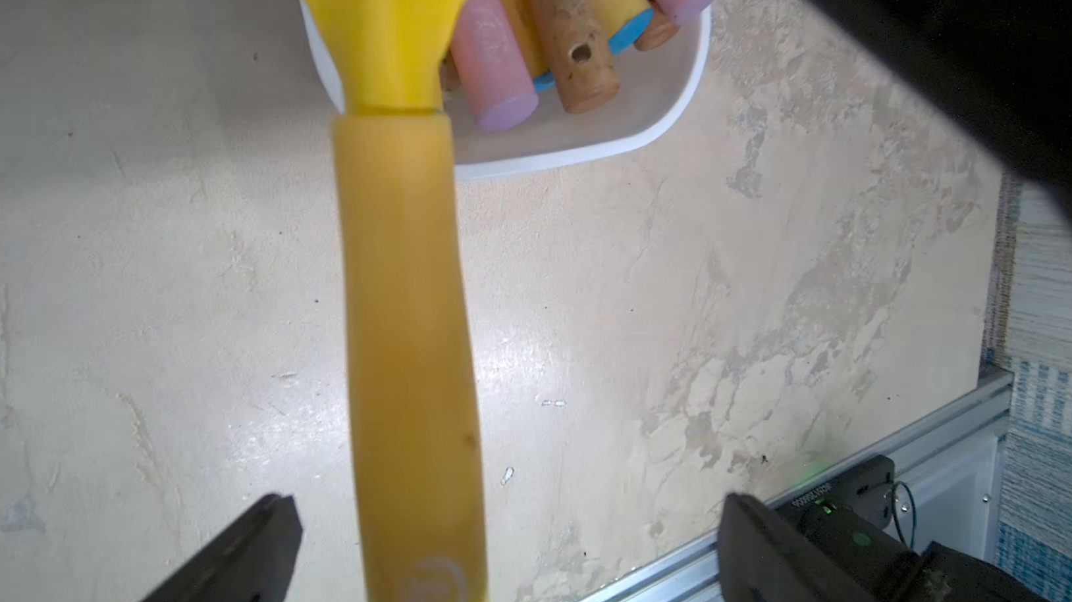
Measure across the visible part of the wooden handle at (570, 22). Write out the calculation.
Actual size ~ 2.0 cm
Endpoints: (538, 34), (595, 14)
Size in pixels = sqrt((595 - 538)**2 + (34 - 14)**2) = 60 px
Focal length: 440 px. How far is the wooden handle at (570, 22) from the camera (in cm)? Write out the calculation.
Distance = focal length * actual size / size in pixels = 440 * 2.0 / 60 = 14.7 cm
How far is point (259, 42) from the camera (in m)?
0.187
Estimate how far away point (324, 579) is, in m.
0.237
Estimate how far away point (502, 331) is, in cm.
25.2
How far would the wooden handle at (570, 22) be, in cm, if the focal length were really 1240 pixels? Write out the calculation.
Distance = focal length * actual size / size in pixels = 1240 * 2.0 / 60 = 41.3 cm
